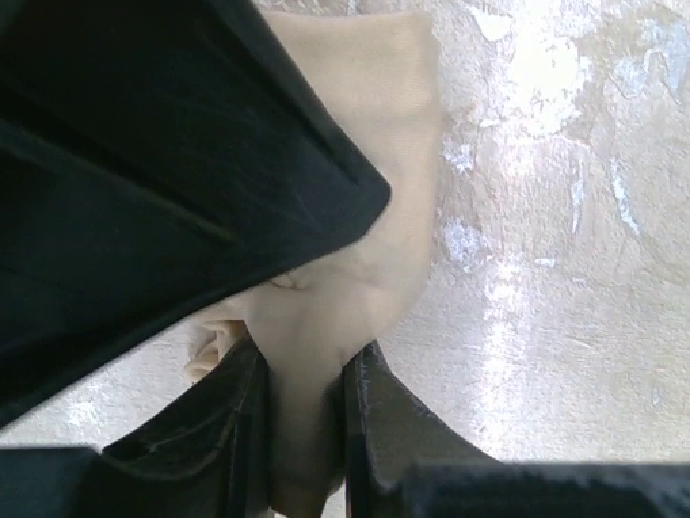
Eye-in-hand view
<question>The mottled table located at (631, 179) farther than the point at (98, 259) by?</question>
<answer>Roughly 76 millimeters</answer>
<question>Quick one: the point at (79, 147) or the underwear located at (372, 240), which is farther out from the camera?</question>
<answer>The underwear located at (372, 240)</answer>
<question>Where along the depth axis is the point at (187, 157), counting from the camera?</question>
<answer>Roughly 75 millimeters</answer>
<question>Let me know the depth of the point at (361, 19).</question>
<answer>Roughly 107 millimeters</answer>
